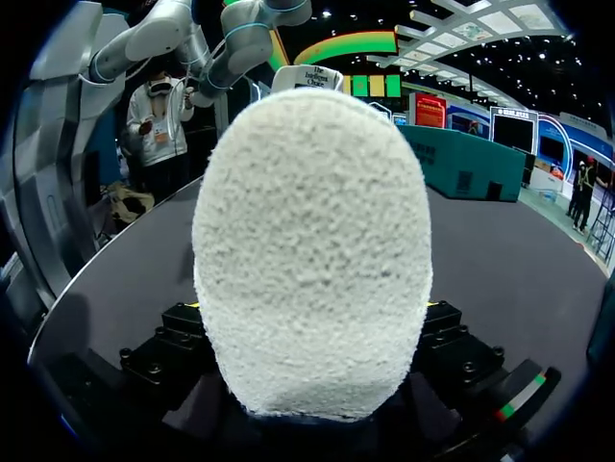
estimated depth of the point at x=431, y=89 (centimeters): 548
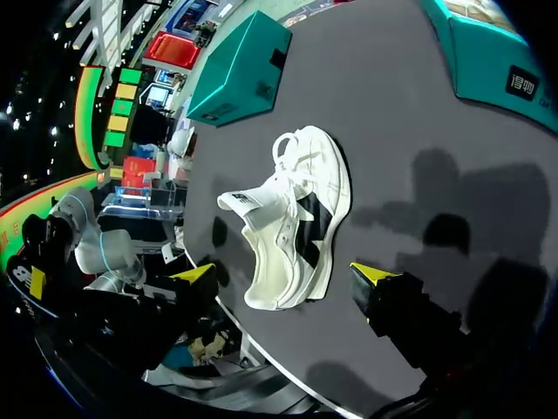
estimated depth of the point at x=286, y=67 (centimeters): 40
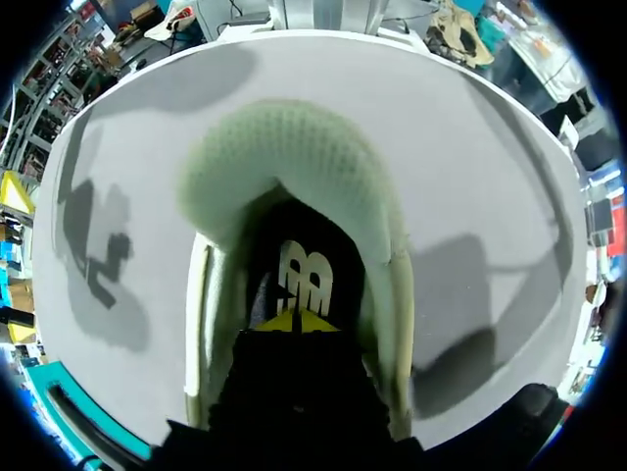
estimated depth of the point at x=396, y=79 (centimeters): 17
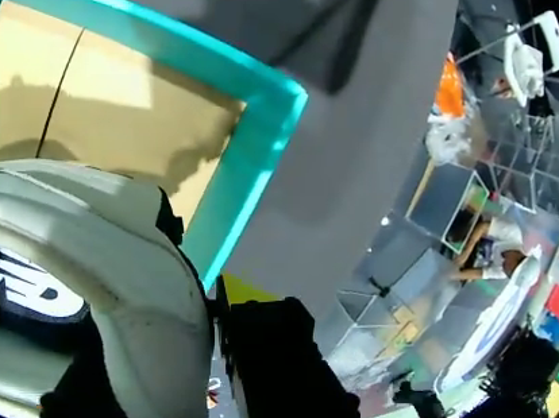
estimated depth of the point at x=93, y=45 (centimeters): 23
